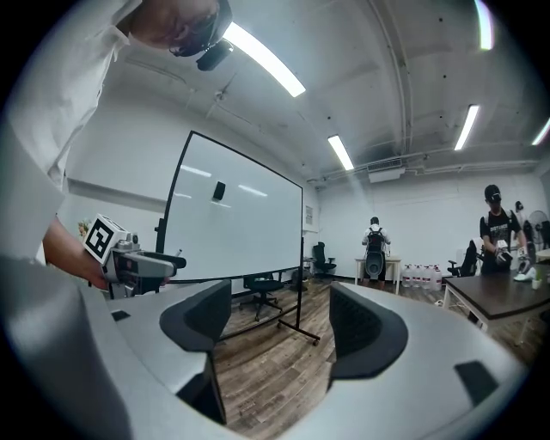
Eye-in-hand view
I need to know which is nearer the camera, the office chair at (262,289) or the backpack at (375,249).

office chair

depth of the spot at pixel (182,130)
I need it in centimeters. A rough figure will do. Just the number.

158

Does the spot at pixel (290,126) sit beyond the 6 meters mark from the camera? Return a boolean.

false

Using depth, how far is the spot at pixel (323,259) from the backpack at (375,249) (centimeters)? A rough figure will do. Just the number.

224

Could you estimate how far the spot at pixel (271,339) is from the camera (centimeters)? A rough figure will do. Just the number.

117

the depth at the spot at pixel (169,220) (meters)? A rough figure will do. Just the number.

0.57

